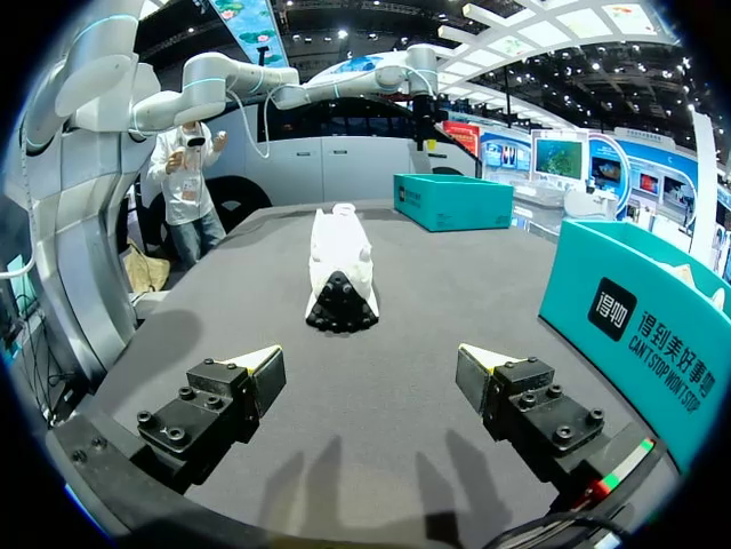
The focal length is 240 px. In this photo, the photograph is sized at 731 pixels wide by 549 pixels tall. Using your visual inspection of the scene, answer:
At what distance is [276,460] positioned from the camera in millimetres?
129

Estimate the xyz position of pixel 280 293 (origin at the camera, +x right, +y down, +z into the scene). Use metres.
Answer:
(-0.145, 0.047, 0.366)

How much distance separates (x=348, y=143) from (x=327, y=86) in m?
1.961

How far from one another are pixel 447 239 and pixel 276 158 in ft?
8.054

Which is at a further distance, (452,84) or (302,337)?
(452,84)

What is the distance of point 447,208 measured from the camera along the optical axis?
2.068ft

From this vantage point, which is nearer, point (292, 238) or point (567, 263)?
point (567, 263)

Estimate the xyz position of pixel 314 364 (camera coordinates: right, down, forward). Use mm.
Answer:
(-59, 105, 233)

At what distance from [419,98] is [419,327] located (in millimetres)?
681

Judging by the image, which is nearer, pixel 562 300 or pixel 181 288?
pixel 562 300

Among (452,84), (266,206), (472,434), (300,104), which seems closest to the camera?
(472,434)

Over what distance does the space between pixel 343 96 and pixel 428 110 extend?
330 mm

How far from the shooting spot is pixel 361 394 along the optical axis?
0.199 meters

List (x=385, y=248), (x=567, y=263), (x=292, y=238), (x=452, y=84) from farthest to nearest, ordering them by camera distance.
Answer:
(x=452, y=84) > (x=292, y=238) > (x=385, y=248) > (x=567, y=263)

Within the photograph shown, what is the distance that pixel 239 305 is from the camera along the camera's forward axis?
32.8cm

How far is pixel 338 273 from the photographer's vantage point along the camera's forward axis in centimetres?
25.4

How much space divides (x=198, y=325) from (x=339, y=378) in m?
0.227

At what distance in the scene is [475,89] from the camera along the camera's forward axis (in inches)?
196.04

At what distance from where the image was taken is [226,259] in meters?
0.503

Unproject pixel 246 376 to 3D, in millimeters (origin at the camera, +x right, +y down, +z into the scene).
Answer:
(-49, 44, 78)

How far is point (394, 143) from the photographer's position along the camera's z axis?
8.504 feet

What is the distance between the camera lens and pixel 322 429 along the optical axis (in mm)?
162

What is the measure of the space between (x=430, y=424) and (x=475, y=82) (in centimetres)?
741.5
